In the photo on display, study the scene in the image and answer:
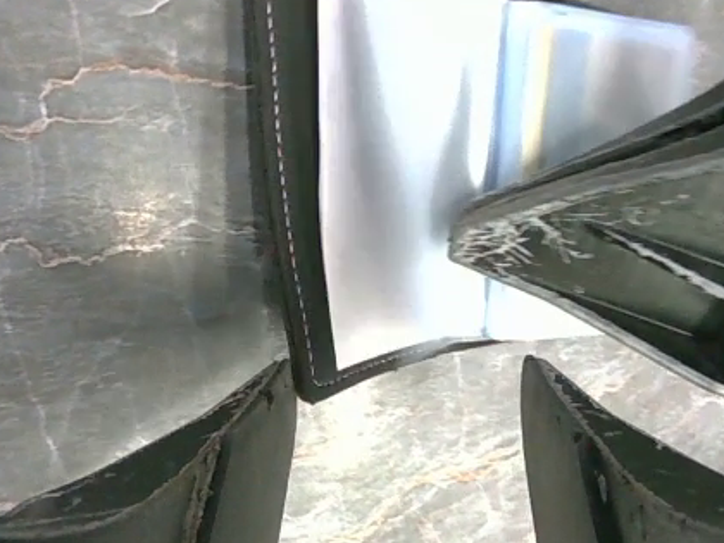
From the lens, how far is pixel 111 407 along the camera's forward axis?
145 millimetres

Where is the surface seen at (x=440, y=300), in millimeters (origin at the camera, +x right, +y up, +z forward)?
(22, -8, 187)

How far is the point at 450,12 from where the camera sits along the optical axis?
0.173 meters

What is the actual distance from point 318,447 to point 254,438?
0.227 feet

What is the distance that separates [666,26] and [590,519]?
17.8 centimetres

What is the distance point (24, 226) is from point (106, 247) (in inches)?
0.59

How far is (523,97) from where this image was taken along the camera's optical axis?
18.6 cm

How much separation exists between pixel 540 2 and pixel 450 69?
0.115ft

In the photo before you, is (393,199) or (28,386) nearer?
(28,386)

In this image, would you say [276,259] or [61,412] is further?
[276,259]

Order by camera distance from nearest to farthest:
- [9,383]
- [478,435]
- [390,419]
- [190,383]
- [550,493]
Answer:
1. [550,493]
2. [9,383]
3. [190,383]
4. [390,419]
5. [478,435]

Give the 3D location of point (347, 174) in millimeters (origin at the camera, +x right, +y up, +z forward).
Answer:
(-3, 23, 163)

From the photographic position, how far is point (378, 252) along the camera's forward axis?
0.172 meters

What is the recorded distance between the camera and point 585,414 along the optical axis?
10.9 centimetres

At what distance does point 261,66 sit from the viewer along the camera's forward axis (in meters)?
0.145

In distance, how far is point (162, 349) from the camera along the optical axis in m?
0.150

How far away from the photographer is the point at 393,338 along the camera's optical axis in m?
0.178

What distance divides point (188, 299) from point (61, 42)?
56mm

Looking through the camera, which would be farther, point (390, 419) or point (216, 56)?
point (390, 419)

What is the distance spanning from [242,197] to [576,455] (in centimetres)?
9.4

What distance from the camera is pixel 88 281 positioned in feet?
0.457

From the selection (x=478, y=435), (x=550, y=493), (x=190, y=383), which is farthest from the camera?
(x=478, y=435)

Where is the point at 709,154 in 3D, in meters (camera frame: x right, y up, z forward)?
(0.075, 0.025, 0.141)
